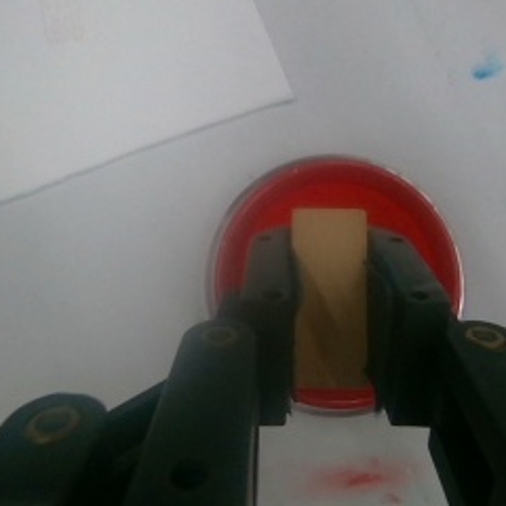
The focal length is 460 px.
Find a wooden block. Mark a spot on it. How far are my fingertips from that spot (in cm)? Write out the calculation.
Where the fingertips would meet: pixel (324, 279), depth ~ 11.2 cm
Wooden block: pixel (327, 228), depth ~ 9.6 cm
Ahead = object depth - fingertip depth = 9.6 - 11.2 = -1.6 cm
Right of the fingertips ~ 0.0 cm
Down from the fingertips ~ -1.2 cm
Total distance = sqrt(ahead**2 + right**2 + down**2) = sqrt((-1.6)**2 + 0.0**2 + (-1.2)**2) = 2.0 cm
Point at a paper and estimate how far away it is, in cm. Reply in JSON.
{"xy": [5, 93], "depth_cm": 15.0}
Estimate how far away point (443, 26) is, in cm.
16.9
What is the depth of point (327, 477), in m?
0.145
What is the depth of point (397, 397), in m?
0.080
